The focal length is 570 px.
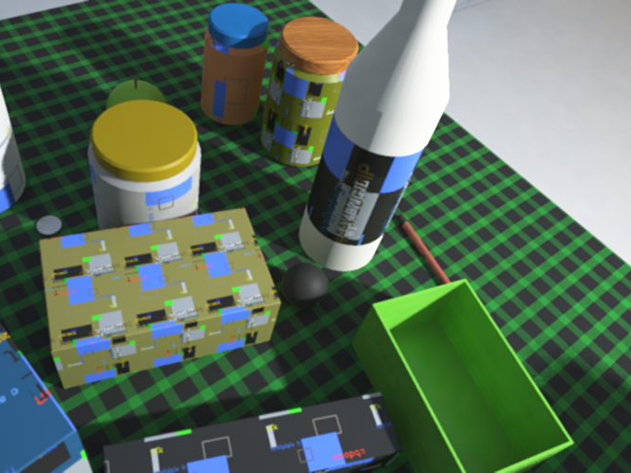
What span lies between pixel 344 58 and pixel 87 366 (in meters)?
0.336

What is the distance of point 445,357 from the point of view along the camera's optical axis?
49.8 centimetres

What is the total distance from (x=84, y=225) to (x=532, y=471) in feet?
1.406

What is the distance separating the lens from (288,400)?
1.467 feet

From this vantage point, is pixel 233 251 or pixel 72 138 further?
pixel 72 138

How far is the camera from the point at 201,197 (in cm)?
55.5

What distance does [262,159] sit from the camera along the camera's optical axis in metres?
0.605

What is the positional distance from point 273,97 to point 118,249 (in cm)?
22.2

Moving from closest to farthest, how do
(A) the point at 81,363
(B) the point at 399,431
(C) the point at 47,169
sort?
1. (A) the point at 81,363
2. (B) the point at 399,431
3. (C) the point at 47,169

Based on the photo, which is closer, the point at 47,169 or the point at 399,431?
the point at 399,431

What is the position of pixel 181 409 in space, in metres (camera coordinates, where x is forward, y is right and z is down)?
(0.424, -0.101, 0.131)

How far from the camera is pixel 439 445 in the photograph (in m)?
0.394

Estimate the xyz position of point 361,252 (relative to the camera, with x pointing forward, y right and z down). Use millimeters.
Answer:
(518, 41, 15)

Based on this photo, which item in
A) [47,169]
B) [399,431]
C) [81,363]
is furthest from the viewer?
[47,169]

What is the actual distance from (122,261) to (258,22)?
0.283m

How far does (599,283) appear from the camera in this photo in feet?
1.941

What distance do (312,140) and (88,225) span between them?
231mm

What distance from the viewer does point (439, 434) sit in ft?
1.282

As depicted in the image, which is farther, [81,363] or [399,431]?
[399,431]

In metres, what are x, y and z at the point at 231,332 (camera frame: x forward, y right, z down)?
(0.438, -0.065, 0.075)

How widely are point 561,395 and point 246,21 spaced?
0.447 metres

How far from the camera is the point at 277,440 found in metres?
0.385

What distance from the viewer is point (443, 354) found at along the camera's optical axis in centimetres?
49.9
